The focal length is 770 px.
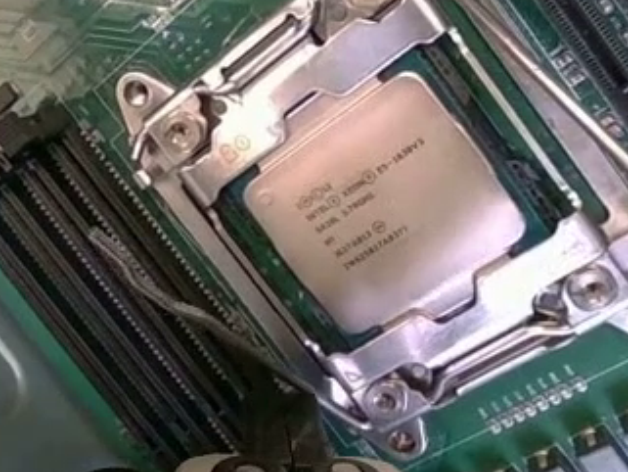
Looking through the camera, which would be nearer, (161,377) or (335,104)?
(335,104)

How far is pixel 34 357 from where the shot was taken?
0.601 ft

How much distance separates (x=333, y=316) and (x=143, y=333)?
0.05m

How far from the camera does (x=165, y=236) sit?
0.552 feet

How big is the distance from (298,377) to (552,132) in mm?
74

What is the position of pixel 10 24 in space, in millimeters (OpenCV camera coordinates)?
(-66, -46, 160)

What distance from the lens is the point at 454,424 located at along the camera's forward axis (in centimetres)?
17.2

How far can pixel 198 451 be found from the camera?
7.26 inches

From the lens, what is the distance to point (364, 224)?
153 mm

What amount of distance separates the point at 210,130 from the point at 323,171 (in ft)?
0.08

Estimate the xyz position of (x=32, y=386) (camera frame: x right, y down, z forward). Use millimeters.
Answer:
(-68, 37, 181)

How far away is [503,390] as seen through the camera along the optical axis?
0.549 feet

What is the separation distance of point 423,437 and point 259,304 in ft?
0.15

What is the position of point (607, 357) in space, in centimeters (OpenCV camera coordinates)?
(5.8, 2.4, 16.1)

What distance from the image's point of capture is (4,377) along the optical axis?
176mm

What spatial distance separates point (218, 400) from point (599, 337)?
83 millimetres

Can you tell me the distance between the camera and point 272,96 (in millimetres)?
148

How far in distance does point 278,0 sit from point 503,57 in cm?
4.4

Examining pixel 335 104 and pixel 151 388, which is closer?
pixel 335 104

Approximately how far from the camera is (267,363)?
0.17m

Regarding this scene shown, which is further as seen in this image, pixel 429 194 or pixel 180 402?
pixel 180 402
